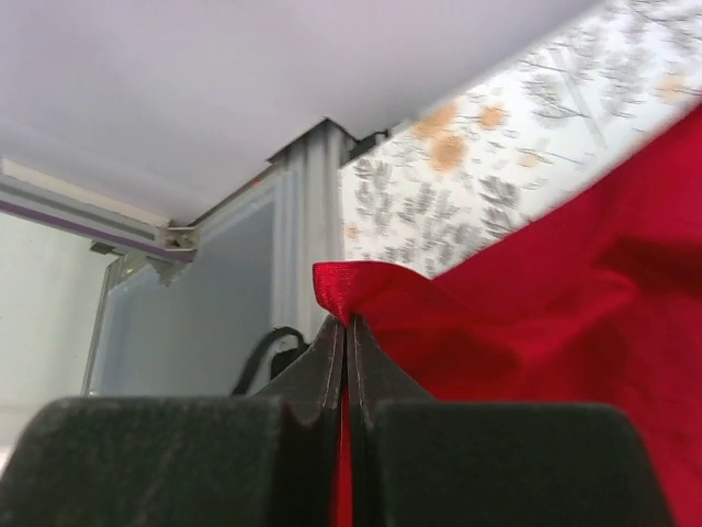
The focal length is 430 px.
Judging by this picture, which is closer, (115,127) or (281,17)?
(281,17)

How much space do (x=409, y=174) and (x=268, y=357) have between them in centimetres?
20.1

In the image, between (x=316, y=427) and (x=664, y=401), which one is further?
(x=664, y=401)

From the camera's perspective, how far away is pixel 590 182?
9.33 inches

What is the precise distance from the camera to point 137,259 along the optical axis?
0.686 metres

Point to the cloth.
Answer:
(378, 290)

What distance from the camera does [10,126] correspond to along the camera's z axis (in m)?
0.396

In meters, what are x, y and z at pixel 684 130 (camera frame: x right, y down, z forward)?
(0.166, -0.069, 0.212)

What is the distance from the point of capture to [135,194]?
0.506 m

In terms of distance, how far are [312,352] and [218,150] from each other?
397 mm

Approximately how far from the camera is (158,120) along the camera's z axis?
40.6 centimetres

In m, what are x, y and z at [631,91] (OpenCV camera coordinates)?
(0.155, -0.098, 0.236)

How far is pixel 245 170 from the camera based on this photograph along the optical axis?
1.591 ft

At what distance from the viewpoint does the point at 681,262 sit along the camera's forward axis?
7.62 inches

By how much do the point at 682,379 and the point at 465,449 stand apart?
0.208 m

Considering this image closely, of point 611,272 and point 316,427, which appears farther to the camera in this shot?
point 611,272

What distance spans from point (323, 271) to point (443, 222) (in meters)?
0.172

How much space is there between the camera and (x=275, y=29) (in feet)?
1.056
